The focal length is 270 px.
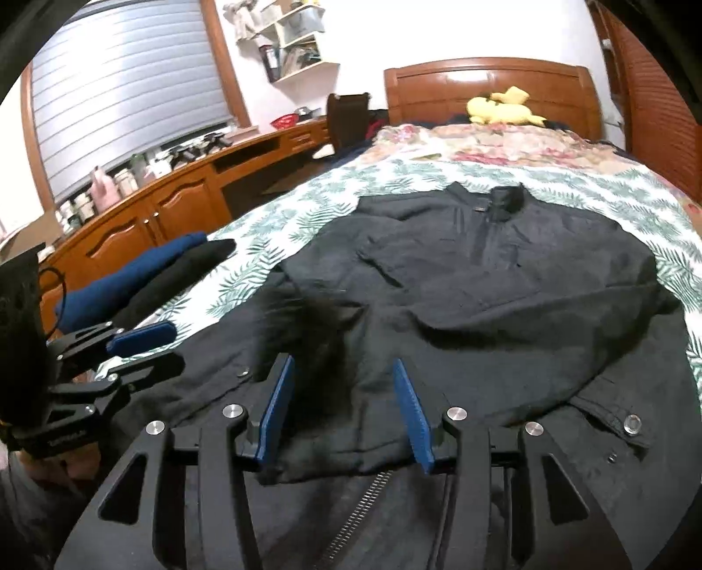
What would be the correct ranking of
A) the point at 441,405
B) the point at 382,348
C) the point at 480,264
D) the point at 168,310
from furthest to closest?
the point at 168,310 > the point at 480,264 > the point at 382,348 > the point at 441,405

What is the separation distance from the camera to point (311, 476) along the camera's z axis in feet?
0.45

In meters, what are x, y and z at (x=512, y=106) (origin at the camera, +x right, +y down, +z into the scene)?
(0.950, -1.038, 1.020)

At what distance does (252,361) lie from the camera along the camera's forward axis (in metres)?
0.24

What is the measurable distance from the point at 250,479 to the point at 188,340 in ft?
0.61

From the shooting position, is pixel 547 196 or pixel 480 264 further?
pixel 547 196

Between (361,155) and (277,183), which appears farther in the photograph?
(277,183)

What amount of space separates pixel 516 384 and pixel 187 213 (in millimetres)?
1279

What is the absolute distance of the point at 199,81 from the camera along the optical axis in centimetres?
123.1

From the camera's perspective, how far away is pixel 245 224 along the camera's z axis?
687mm

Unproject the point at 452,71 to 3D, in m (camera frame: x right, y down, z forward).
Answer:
(0.698, -1.409, 1.195)

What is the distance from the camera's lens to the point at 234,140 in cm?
152.6

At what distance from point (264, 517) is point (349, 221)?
405 mm

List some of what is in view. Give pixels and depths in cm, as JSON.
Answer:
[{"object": "wooden desk", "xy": [144, 219], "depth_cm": 87.7}, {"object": "jacket", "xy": [505, 285], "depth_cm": 25.3}]

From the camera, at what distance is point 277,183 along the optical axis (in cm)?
150.4

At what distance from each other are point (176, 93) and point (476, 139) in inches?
71.73

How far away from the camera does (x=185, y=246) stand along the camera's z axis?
0.45m

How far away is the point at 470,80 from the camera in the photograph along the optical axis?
1159 mm
